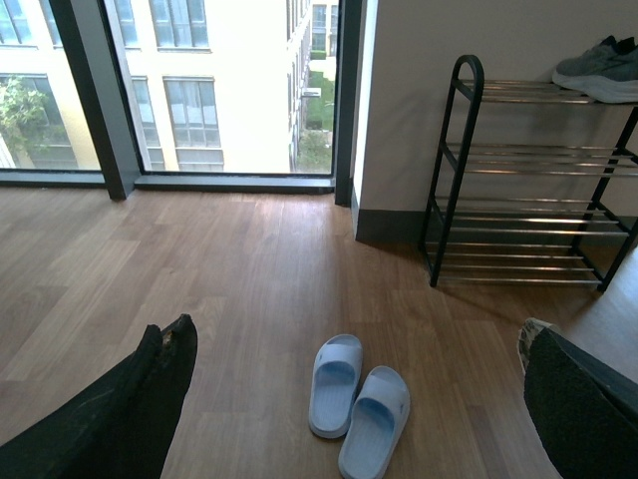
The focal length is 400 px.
Looking at the image, the grey sneaker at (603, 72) is positioned relative to the pale blue slide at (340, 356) in this vertical direction: up.
Looking at the image, the rack at (541, 259) is positioned relative to the pale blue slide in this vertical direction: up.
If the robot picked up the pale blue slide, it would carry it to the grey sneaker by moving it to the right in the frame.
Since the pale blue slide won't move, the rack at (541, 259) must go to the left in the image to meet it.
